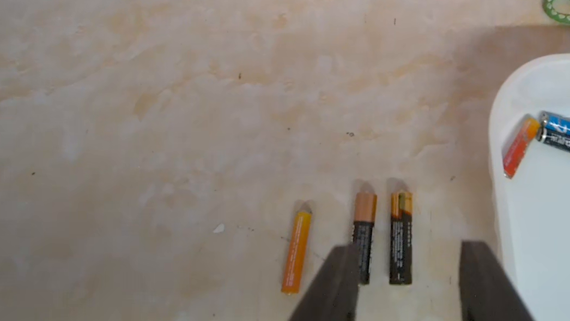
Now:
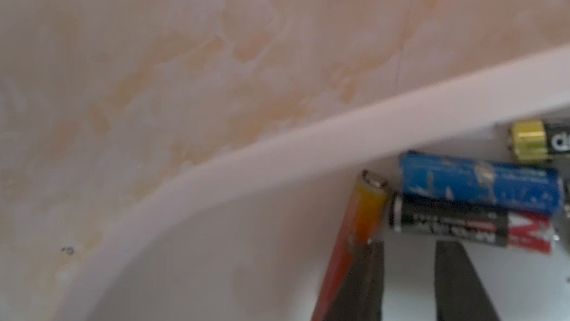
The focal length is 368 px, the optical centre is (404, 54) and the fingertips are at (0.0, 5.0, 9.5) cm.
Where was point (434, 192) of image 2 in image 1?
[559, 126]
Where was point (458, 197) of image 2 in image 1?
[568, 131]
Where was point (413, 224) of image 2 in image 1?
[549, 140]
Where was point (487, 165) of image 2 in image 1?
out of view
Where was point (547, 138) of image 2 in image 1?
out of view
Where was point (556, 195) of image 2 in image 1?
out of view
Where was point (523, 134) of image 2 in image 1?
out of view
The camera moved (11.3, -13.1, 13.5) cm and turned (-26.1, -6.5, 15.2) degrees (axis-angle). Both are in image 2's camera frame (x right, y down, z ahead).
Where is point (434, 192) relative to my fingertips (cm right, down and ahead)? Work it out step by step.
Match in image 1: (559, 126)
Lens distortion: small
Without the rotation = (559, 126) rotated by (26.1, 6.5, -15.2) degrees = (611, -99)
Parallax in y = -99 - 192 = -291 px
Pixels from centre = -99 - 54 = -153 px
Depth = (focal length · move down - pixels from centre · move ahead) / parallax = (368 · (-13.1) - (-153) · 13.5) / (-291) = (-4820.8 - (-2065.5)) / (-291) = -2755.3 / (-291) = 9.5 cm
Right of the camera ≈ 0.7 cm
Down from the camera ≈ 3.3 cm
Offset = (right, down, depth) - fingertips = (0.7, 3.3, 9.5) - (0.0, 5.0, 9.5) = (0.7, -1.7, 0.0) cm
Is that point where the fingertips would close? maybe
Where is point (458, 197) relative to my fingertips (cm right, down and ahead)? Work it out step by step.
Match in image 1: (568, 131)
Lens distortion: small
Without the rotation = (568, 131) rotated by (26.1, 6.5, -15.2) degrees = (621, -96)
Parallax in y = -96 - 197 = -293 px
Pixels from centre = -96 - 54 = -150 px
Depth = (focal length · move down - pixels from centre · move ahead) / parallax = (368 · (-13.1) - (-150) · 13.5) / (-293) = (-4820.8 - (-2025)) / (-293) = -2795.8 / (-293) = 9.5 cm
Right of the camera ≈ 1.4 cm
Down from the camera ≈ 3.5 cm
Offset = (right, down, depth) - fingertips = (1.4, 3.5, 9.5) - (0.0, 5.0, 9.5) = (1.4, -1.5, 0.0) cm
Is that point where the fingertips would close? maybe
